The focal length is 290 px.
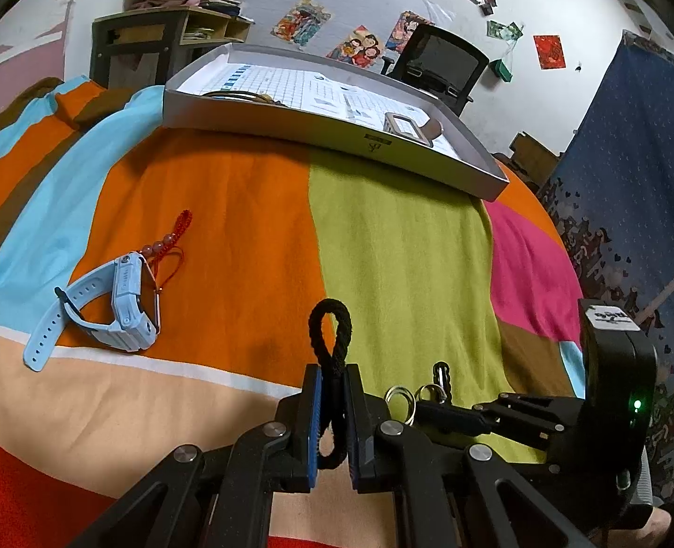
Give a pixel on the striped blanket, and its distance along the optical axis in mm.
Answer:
[406, 235], 246 mm

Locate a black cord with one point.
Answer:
[333, 348]

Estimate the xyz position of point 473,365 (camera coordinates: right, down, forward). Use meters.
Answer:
(0.126, 0.081, 0.235)

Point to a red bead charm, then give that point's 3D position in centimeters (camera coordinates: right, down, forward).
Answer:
(169, 249), at (-11.3, -1.9, 17.3)

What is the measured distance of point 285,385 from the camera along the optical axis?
0.478 ft

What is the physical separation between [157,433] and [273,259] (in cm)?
12.5

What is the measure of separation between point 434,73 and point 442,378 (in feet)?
5.531

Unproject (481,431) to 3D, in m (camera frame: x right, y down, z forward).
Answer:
(0.096, 0.101, 0.153)

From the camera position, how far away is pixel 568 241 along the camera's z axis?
0.889m

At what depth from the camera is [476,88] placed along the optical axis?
176.2cm

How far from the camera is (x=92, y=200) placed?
0.601 ft

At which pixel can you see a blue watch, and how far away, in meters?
(101, 310), 0.140 meters

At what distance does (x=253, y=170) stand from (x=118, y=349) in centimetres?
16.0

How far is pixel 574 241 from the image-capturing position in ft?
2.821

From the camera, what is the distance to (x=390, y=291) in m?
0.215

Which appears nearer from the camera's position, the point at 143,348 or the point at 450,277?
the point at 143,348

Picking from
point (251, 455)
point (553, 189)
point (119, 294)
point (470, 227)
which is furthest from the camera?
point (553, 189)

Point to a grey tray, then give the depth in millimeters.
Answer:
[336,137], 220 millimeters

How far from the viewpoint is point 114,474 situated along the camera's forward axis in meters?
0.083

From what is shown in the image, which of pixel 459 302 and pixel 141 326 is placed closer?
pixel 141 326

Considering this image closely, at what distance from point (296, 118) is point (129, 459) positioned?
0.247 metres

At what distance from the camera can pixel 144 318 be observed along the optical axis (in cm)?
12.4
